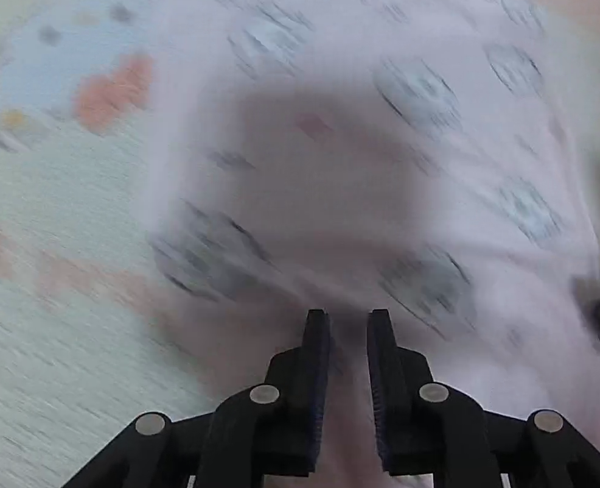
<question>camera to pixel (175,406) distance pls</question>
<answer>In camera coordinates, pixel (175,406) has a depth of 12.6 centimetres.</answer>
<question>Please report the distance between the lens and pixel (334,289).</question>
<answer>The camera sees pixel (334,289) at a depth of 14.3 centimetres.</answer>
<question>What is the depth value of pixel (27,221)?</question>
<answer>Looking through the camera, pixel (27,221) is about 12.9 centimetres away.</answer>
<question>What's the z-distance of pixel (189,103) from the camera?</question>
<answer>Pixel (189,103) has a depth from the camera of 14.8 centimetres.</answer>
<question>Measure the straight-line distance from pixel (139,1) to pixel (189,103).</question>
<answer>Between pixel (139,1) and pixel (189,103), the distance is 7.6 centimetres.</answer>
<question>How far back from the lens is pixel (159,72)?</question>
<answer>The camera is separated from pixel (159,72) by 14.8 centimetres.</answer>
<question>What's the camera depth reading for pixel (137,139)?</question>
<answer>Pixel (137,139) has a depth from the camera of 14.2 centimetres.</answer>
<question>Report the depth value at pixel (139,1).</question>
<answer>The z-distance from the camera to pixel (139,1) is 15.2 centimetres.</answer>
